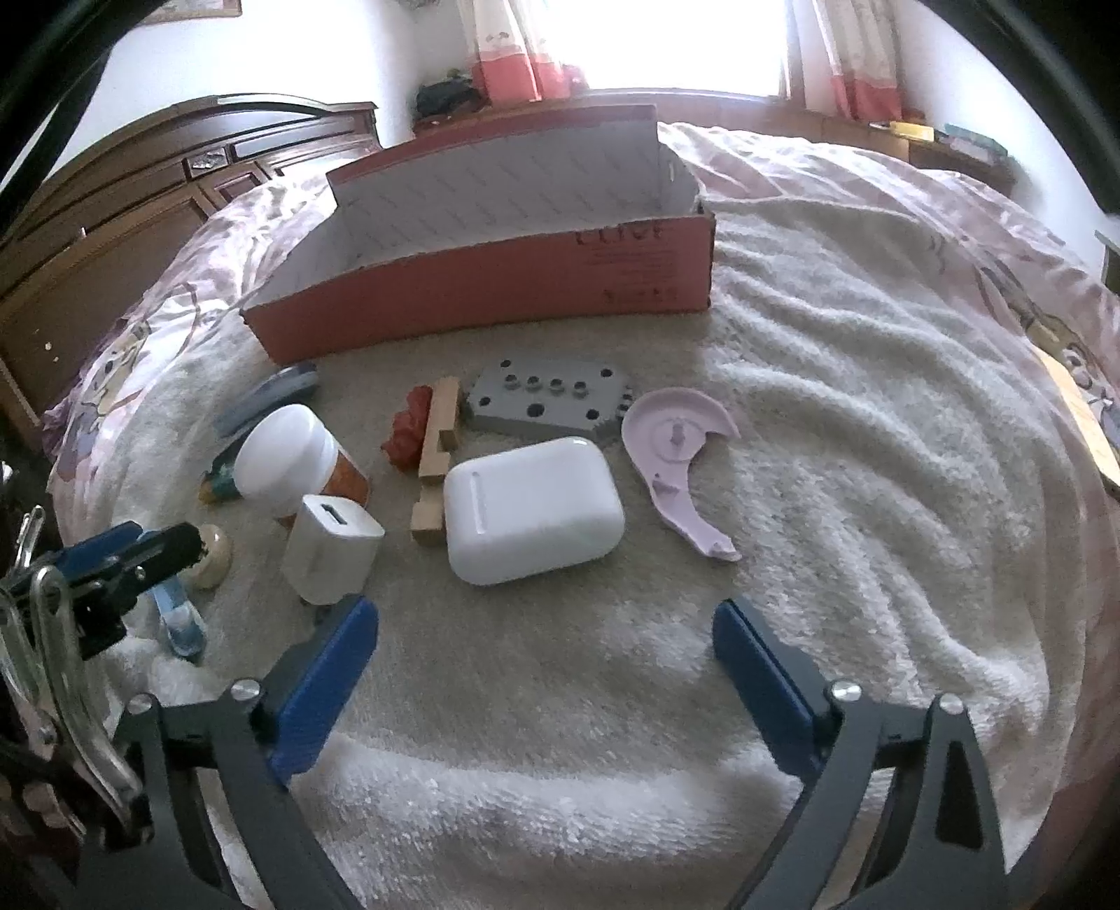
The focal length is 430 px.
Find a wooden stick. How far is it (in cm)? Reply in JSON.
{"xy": [438, 456], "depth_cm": 15.4}
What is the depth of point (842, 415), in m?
0.141
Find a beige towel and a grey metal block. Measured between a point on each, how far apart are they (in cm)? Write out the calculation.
Beige towel: at (840, 490), depth: about 12.5 cm
Grey metal block: at (547, 402), depth: about 16.7 cm
Gap in the image plane: about 10.9 cm
Depth gap = 16.7 - 12.5 = 4.2 cm
Total distance = sqrt(gap in the image plane^2 + depth gap^2) = sqrt(10.9^2 + 4.2^2) = 11.7 cm
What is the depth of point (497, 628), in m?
0.123
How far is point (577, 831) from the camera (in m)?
0.075
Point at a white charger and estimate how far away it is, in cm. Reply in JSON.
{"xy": [332, 539], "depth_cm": 12.0}
